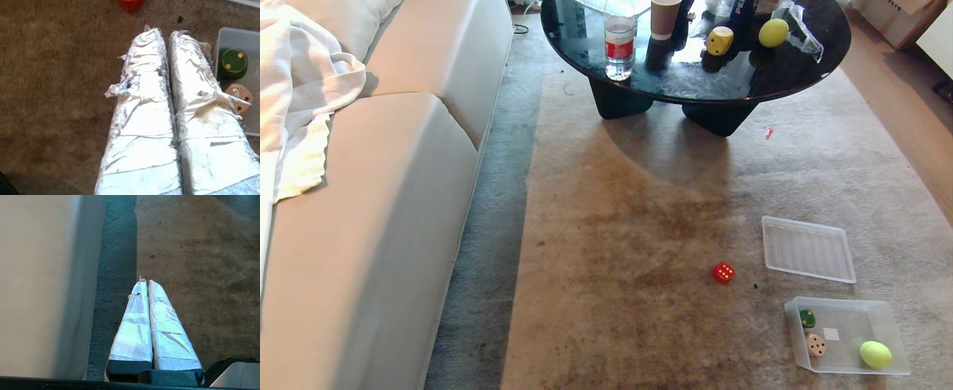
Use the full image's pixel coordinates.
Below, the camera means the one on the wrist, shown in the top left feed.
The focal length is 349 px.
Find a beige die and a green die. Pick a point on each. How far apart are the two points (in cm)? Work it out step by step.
Beige die: at (241, 94), depth ≈ 60.8 cm
Green die: at (233, 62), depth ≈ 61.7 cm
Gap in the image plane ≈ 5.7 cm
Depth gap = 61.7 - 60.8 = 0.9 cm
Straight-line distance = sqrt(gap in the image plane^2 + depth gap^2) = sqrt(5.7^2 + 0.9^2) = 5.8 cm
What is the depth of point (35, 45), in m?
0.686
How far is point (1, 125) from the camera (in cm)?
65.0
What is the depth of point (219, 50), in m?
0.635
